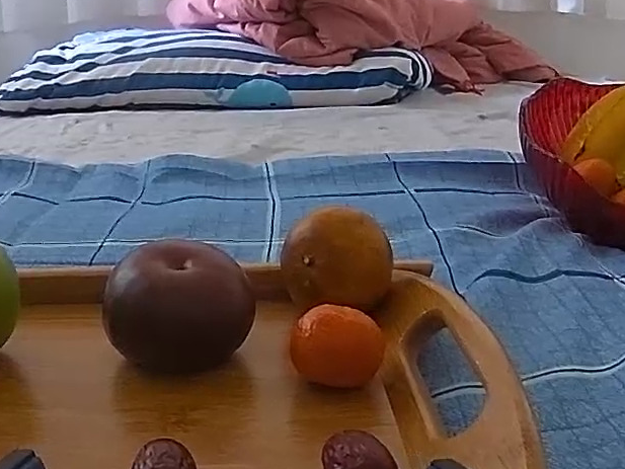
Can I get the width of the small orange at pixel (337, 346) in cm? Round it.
To fit around the small orange at pixel (337, 346), the fingers should spread 4 cm.
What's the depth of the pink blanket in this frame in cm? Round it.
The camera sees the pink blanket at a depth of 114 cm.
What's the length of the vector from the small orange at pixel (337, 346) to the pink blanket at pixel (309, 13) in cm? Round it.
Going straight from the small orange at pixel (337, 346) to the pink blanket at pixel (309, 13) covers 96 cm.
